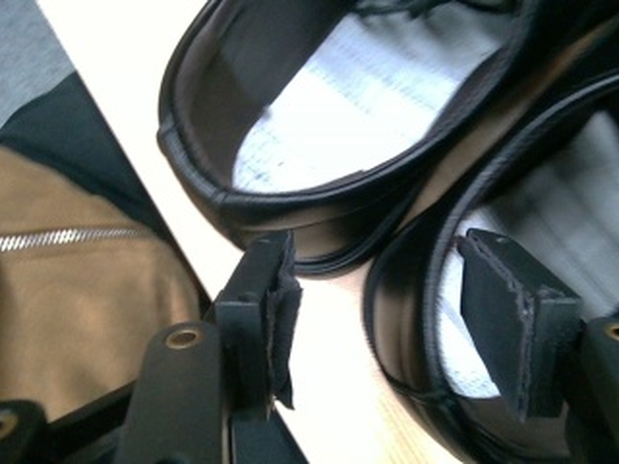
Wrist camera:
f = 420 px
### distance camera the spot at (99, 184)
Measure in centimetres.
30.5 centimetres

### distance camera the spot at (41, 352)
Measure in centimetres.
22.7 centimetres

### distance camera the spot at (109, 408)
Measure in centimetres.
6.5 centimetres

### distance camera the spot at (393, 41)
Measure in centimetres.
18.8 centimetres

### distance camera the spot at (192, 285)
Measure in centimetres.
28.8 centimetres

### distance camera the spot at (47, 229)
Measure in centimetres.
25.6 centimetres

